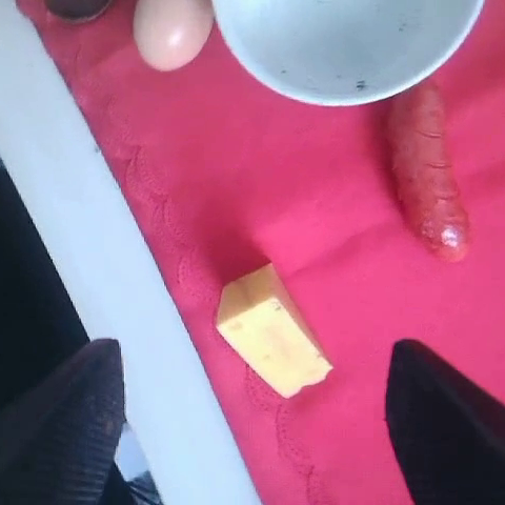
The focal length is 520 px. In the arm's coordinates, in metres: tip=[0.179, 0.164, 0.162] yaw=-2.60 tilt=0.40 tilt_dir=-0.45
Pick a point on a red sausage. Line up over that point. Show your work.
Red sausage: pixel (437, 216)
Where the gripper would land: (320, 285)
Gap right in the image ≈ 0.058 m
Gap up in the image ≈ 0.040 m
Image right, in the arm's axes = (cos(yaw), sin(yaw)) = (cos(-2.60), sin(-2.60)) = (-0.857, -0.516)
Image up, in the arm's axes = (-sin(yaw), cos(yaw)) = (0.516, -0.857)
Move = gap right * image right + gap up * image up = 0.058 * (-0.857, -0.516) + 0.040 * (0.516, -0.857) = (-0.029, -0.064) m
Target = tip + move = (0.179, 0.164) + (-0.029, -0.064) = (0.150, 0.100) m
Length of the move = sqrt((-0.029)^2 + (-0.064)^2) = 0.070 m
Already lined up (within 0.02 m)? 0.070 >= 0.02, so no
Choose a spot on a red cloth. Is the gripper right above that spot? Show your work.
Red cloth: pixel (238, 176)
Where the gripper would land: (320, 285)
Gap right in the image ≈ -0.050 m
Gap up in the image ≈ 0.062 m
Image right, in the arm's axes = (cos(yaw), sin(yaw)) = (cos(-2.60), sin(-2.60)) = (-0.857, -0.516)
Image up, in the arm's axes = (-sin(yaw), cos(yaw)) = (0.516, -0.857)
Move = gap right * image right + gap up * image up = -0.050 * (-0.857, -0.516) + 0.062 * (0.516, -0.857) = (0.075, -0.027) m
Target = tip + move = (0.179, 0.164) + (0.075, -0.027) = (0.254, 0.137) m
Length of the move = sqrt(0.075^2 + (-0.027)^2) = 0.080 m
Lined up (within 0.02 m)? 0.080 >= 0.02, so no
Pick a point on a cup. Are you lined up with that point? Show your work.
Cup: pixel (320, 52)
Where the gripper would land: (320, 285)
Gap right in the image ≈ -0.004 m
Gap up in the image ≈ 0.131 m
Image right, in the arm's axes = (cos(yaw), sin(yaw)) = (cos(-2.60), sin(-2.60)) = (-0.857, -0.516)
Image up, in the arm's axes = (-sin(yaw), cos(yaw)) = (0.516, -0.857)
Move = gap right * image right + gap up * image up = -0.004 * (-0.857, -0.516) + 0.131 * (0.516, -0.857) = (0.071, -0.110) m
Target = tip + move = (0.179, 0.164) + (0.071, -0.110) = (0.250, 0.054) m
Length of the move = sqrt(0.071^2 + (-0.110)^2) = 0.131 m
Lined up (within 0.02 m)? 0.131 >= 0.02, so no
